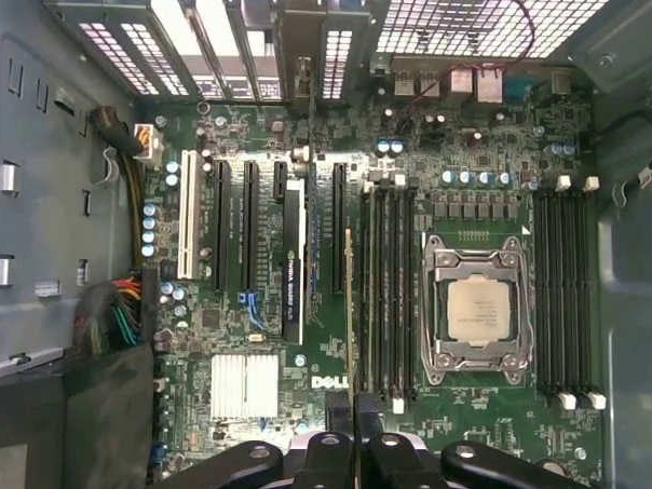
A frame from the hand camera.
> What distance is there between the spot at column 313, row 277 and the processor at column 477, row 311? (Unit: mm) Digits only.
114
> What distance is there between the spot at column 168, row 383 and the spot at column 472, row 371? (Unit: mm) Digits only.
208
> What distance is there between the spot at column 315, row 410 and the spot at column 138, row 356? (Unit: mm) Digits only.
121
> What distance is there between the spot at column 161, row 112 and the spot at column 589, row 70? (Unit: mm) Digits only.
281
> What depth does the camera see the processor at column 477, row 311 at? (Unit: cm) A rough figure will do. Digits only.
29
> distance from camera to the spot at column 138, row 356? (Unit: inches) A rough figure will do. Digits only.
10
